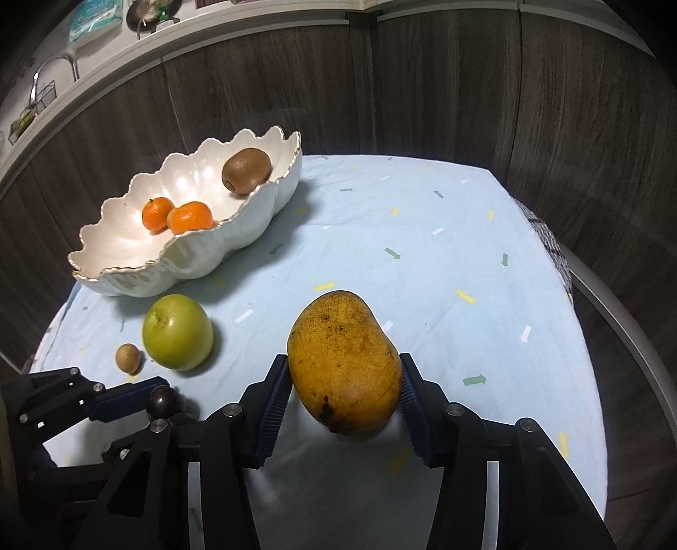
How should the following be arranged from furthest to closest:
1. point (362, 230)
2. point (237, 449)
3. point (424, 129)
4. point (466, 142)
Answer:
point (424, 129), point (466, 142), point (362, 230), point (237, 449)

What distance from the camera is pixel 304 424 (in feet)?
0.399

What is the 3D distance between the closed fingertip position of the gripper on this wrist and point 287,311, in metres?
0.063

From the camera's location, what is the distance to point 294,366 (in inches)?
4.25

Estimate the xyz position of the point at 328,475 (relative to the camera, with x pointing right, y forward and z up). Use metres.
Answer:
(-0.006, 0.102, -0.088)

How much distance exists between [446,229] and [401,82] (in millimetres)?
404

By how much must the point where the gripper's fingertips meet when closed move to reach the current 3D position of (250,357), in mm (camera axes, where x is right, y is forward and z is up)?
(-58, 22, -4)

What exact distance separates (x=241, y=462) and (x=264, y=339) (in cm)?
10.1

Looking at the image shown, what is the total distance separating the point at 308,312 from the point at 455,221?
0.559 feet

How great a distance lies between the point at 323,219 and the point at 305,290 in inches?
3.47

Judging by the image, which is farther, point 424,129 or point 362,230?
point 424,129

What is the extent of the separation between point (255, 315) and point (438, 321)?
12.1 cm

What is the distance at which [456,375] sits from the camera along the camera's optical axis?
128mm

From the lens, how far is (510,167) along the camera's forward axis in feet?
0.942

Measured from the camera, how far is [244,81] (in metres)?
0.364

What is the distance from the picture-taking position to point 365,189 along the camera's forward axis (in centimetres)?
27.4

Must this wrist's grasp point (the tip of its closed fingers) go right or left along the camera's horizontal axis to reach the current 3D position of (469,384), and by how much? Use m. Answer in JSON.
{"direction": "right", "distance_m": 0.068}

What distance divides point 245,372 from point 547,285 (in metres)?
0.222

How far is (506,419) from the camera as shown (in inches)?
4.14

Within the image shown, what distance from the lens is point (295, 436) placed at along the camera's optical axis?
118 millimetres

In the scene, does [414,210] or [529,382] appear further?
[414,210]

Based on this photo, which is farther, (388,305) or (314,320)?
(388,305)

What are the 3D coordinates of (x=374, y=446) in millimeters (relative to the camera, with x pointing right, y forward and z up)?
(16, 110, -75)

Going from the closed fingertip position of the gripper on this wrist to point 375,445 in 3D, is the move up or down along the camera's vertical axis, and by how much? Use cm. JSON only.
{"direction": "down", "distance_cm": 3.8}

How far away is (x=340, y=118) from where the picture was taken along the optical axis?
0.508 m

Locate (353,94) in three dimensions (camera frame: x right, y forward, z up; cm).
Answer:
(2.7, 47.4, 45.5)

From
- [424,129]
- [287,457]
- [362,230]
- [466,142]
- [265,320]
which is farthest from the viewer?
[424,129]
